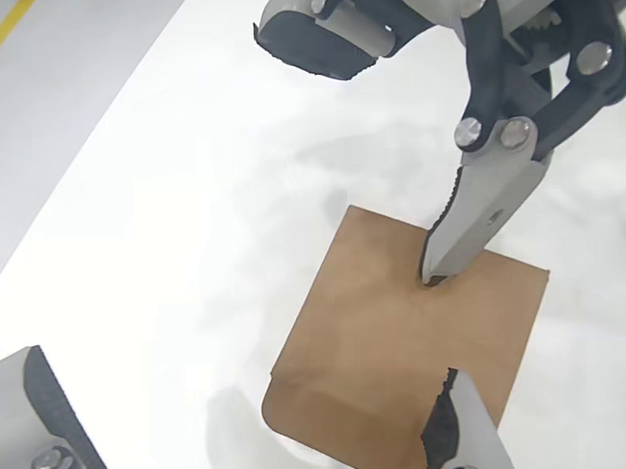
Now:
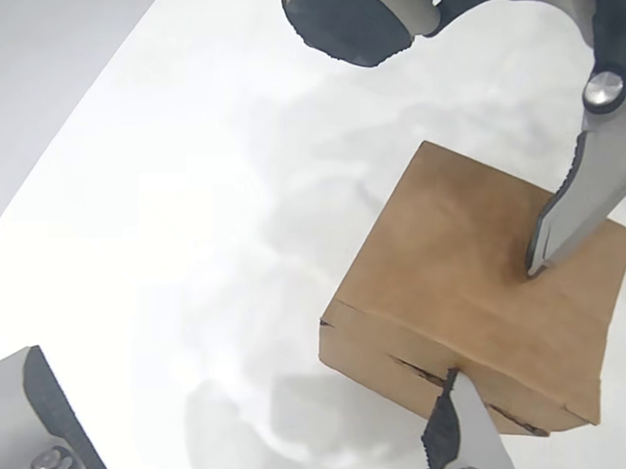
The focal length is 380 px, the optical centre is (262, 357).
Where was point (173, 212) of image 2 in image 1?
[173, 249]
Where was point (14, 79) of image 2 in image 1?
[28, 113]
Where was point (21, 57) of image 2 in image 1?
[34, 92]
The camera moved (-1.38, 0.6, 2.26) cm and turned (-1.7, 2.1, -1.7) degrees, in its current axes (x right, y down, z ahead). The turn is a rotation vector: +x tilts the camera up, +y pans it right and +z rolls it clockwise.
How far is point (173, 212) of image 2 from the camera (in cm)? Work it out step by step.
In image 1: (173, 249)
Lens distortion: small
Corrected for the turn = (173, 249) rotated by (1.7, -2.1, 1.7) degrees = (161, 233)
Disparity in y = 233 − 212 = 21 px
Pixels from centre = 233 − 357 = -124 px
Depth = (focal length × move down − pixels from centre × move ahead) / disparity = (380 × 0.6 − (-124) × 2.26) / 21 = (228 − (-280.24)) / 21 = 508.24 / 21 = 24.2 cm
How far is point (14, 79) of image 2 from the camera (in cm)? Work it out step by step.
In image 1: (28, 113)
Lens distortion: too large to triangulate
Estimated depth ≈ 113.6 cm
